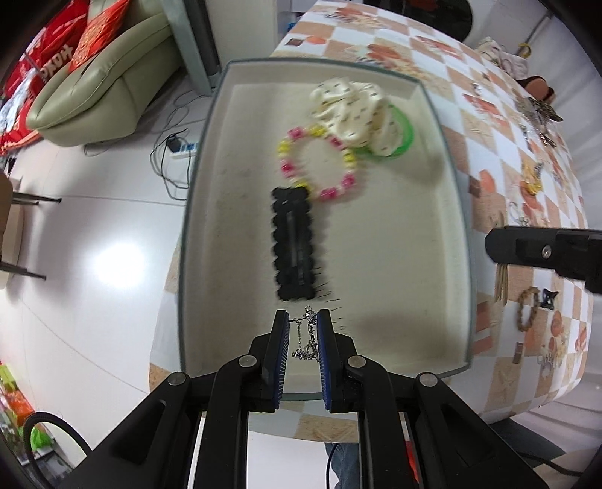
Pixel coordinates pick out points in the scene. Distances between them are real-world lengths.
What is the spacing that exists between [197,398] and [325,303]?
0.116m

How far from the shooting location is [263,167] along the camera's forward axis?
182 millimetres

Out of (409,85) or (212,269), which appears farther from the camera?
(409,85)

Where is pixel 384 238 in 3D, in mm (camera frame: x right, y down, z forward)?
(65, -15, 178)

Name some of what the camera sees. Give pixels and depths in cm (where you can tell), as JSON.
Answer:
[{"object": "cream dotted bow", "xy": [350, 109], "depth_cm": 14.4}, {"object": "sofa", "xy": [102, 83]}, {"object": "cream tray", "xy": [203, 158], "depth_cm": 15.5}, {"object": "green bangle", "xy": [408, 135]}, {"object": "thin silver chain", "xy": [309, 339]}, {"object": "black scalloped hair clip", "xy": [294, 245], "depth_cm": 16.4}]

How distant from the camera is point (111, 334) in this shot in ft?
2.199

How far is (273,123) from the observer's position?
19.1cm

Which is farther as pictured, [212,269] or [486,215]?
[486,215]

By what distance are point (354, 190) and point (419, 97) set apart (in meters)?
0.151

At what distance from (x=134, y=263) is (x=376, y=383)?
0.939 metres

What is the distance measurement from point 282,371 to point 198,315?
9.5cm

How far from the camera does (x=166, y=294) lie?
166mm

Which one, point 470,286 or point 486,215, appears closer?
point 470,286

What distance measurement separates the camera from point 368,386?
2.58 inches

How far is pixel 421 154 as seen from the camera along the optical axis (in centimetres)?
19.7

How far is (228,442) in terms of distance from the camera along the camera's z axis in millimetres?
44

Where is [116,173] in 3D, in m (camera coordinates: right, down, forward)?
(-0.873, -0.386, 0.765)

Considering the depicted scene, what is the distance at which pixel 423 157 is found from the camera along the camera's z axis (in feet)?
0.646
